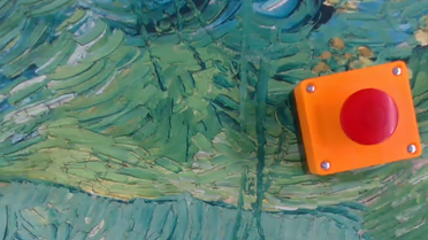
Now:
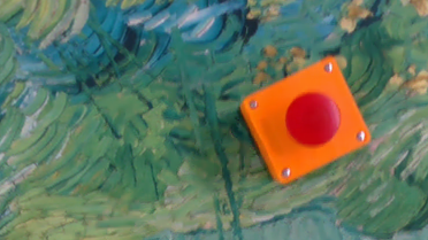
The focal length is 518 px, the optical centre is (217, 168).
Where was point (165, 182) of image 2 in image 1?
[197, 145]
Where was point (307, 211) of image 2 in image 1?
[332, 213]
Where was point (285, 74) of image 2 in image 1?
[348, 69]
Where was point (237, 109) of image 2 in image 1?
[290, 92]
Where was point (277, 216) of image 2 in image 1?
[301, 209]
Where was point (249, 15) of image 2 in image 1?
[326, 2]
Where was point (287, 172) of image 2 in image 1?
[326, 165]
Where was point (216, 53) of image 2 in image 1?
[283, 31]
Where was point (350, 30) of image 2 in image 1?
[423, 44]
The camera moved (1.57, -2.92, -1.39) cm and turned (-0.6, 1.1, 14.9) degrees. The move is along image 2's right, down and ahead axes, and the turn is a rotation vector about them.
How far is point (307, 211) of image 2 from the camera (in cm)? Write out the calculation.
Same point in image 1: (332, 213)
Lens distortion: small
With the camera's turn undone = (332, 213) rotated by (0.6, -1.1, -14.9) degrees = (329, 178)
Parallax in y = 178 - 211 = -33 px
Pixels from centre = 178 - 168 = 10 px
Depth = (focal length * move down - pixels from centre * move ahead) / parallax = (518 * (-2.92) - 10 * (-1.39)) / (-33) = (-1512.56 - (-13.9)) / (-33) = -1498.66 / (-33) = 45.4 cm
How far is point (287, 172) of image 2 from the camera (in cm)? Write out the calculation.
Same point in image 1: (326, 165)
Lens distortion: small
With the camera's turn undone = (326, 165) rotated by (0.6, -1.1, -14.9) degrees = (311, 133)
Parallax in y = 133 - 172 = -39 px
Pixels from centre = 133 - 168 = -35 px
Depth = (focal length * move down - pixels from centre * move ahead) / parallax = (518 * (-2.92) - (-35) * (-1.39)) / (-39) = (-1512.56 - 48.65) / (-39) = -1561.21 / (-39) = 40.0 cm
